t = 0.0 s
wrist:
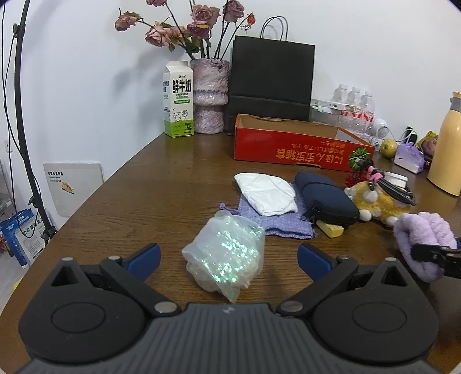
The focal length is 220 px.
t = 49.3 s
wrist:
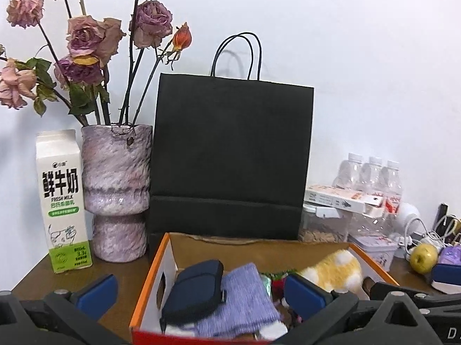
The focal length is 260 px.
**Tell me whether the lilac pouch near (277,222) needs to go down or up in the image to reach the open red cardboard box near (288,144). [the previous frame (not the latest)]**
up

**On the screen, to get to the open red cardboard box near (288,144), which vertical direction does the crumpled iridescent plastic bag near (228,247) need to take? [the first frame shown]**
up

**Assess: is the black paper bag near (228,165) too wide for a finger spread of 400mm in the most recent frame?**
Nope

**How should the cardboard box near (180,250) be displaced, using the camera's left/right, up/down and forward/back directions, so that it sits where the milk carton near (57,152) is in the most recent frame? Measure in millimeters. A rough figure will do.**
184 left, 153 up, 73 back

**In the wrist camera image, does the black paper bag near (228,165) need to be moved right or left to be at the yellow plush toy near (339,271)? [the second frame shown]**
right

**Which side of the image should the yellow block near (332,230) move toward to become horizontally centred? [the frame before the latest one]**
left

